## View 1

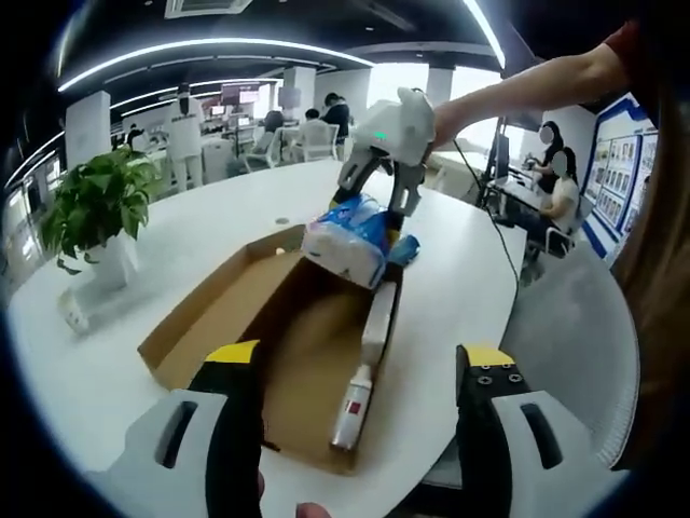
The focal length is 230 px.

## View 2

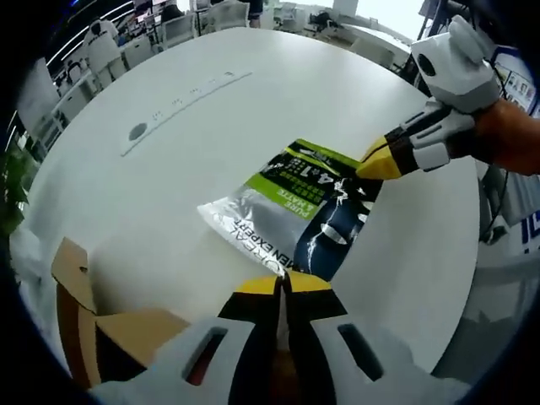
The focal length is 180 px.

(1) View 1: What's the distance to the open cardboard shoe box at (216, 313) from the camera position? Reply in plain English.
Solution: Measured from the camera, the open cardboard shoe box at (216, 313) is 29 cm away.
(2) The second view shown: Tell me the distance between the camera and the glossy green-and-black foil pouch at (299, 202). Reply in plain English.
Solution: The glossy green-and-black foil pouch at (299, 202) has a depth from the camera of 16 cm.
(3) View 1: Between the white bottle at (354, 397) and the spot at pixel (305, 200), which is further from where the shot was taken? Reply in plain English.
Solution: Looking at the spot at pixel (305, 200) and the white bottle at (354, 397), the one further back is the spot at pixel (305, 200).
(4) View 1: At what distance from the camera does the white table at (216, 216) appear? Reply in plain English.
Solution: The range from the camera to the white table at (216, 216) is 62 cm.
